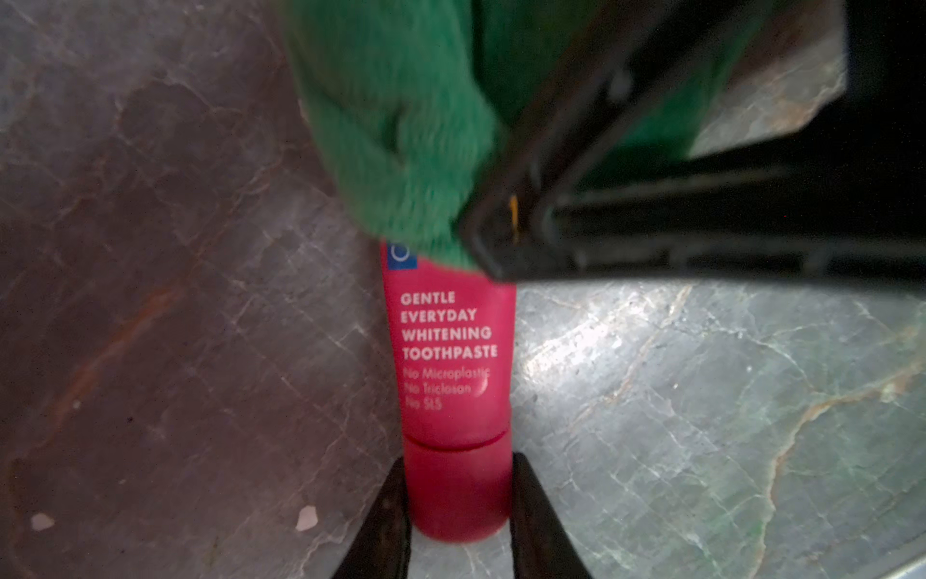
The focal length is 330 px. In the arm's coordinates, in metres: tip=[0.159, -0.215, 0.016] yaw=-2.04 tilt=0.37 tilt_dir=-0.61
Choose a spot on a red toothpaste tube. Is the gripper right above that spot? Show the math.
Red toothpaste tube: at (452, 351)
Spot straight below the gripper: (460, 470)
Error right in the picture ≈ -0.003 m
Error up in the picture ≈ 0.039 m
Picture right, in the arm's axes = (cos(yaw), sin(yaw)) = (cos(-2.04), sin(-2.04)) = (-0.452, -0.892)
Picture up, in the arm's axes = (-sin(yaw), cos(yaw)) = (0.892, -0.452)
Move = error right · picture right + error up · picture up = -0.003 · (-0.452, -0.892) + 0.039 · (0.892, -0.452) = (0.036, -0.015) m
New position = tip + move = (0.159, -0.215) + (0.036, -0.015) = (0.195, -0.230) m
Distance to move = √(0.036² + (-0.015)²) = 0.039 m
Lined up (within 0.02 m)? 0.039 ≥ 0.02, so no
